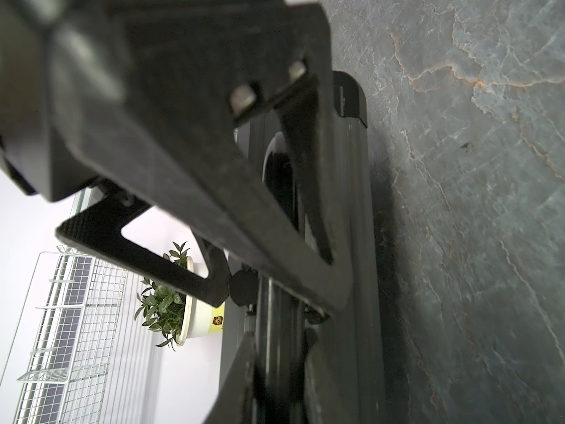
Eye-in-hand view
1. Using depth, how far is pixel (547, 303) from pixel (437, 74)? No need to be exact. Say it as you would aloud.
Nineteen centimetres.
2. Using depth, how far is pixel (23, 340) from pixel (31, 372)? No need to be exact. Say it as you would aloud.
Six centimetres.
3. Using depth, how far is pixel (509, 147) from pixel (456, 267)? No need to be exact. Say it as you would aloud.
Nine centimetres.
4. Tell me: pixel (509, 147) or pixel (23, 340), which is nearer the camera?
Pixel (509, 147).
5. How far into the scene is pixel (437, 74), counting from the camera? No need to be exact. Say it as you would aloud.
Twenty-three centimetres.
6. Please report the distance between the lens and pixel (31, 372). No need to be exact. Say it as you would aloud.
Forty-four centimetres.
7. How far off is pixel (456, 267) from whoever took this picture? No need to be exact. Say it as you would aloud.
Nineteen centimetres.
